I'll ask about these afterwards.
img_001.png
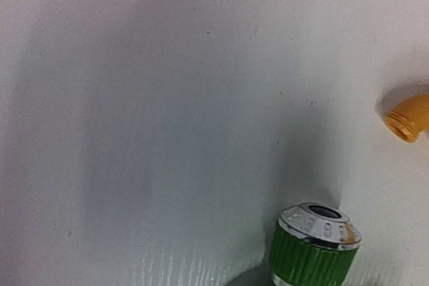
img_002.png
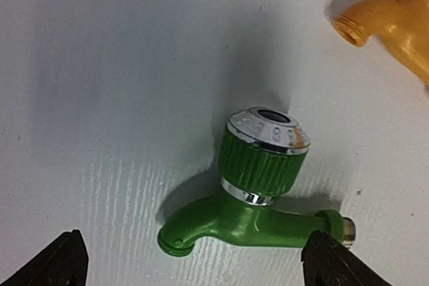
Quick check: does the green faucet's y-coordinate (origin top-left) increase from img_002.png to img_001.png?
yes
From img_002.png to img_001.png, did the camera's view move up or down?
up
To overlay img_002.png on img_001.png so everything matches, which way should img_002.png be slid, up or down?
down
